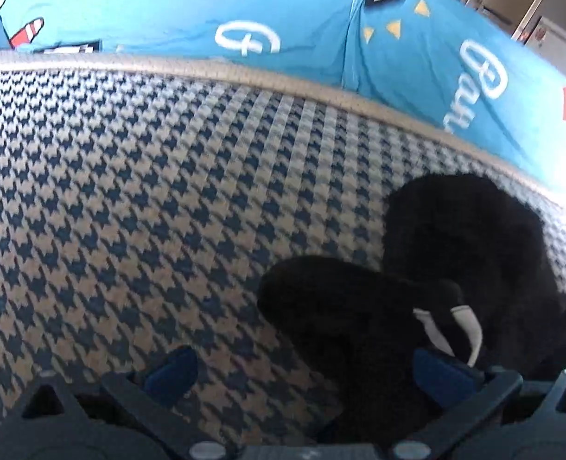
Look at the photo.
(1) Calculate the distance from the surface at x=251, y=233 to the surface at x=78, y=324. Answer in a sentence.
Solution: The segment joining the surface at x=251, y=233 and the surface at x=78, y=324 has a length of 0.137 metres.
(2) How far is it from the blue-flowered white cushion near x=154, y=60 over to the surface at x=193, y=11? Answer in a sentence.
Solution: I can't tell, because I don't see any blue-flowered white cushion.
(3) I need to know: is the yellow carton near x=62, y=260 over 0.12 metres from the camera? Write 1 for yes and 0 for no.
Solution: The camera can't see the yellow carton from here.
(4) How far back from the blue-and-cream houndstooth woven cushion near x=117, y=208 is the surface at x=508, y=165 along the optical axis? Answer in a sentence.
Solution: With the blue-and-cream houndstooth woven cushion near x=117, y=208 set to zero depth, the surface at x=508, y=165 sits at 0.175 metres.
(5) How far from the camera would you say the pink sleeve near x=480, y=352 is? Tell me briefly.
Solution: I can't see the pink sleeve here.
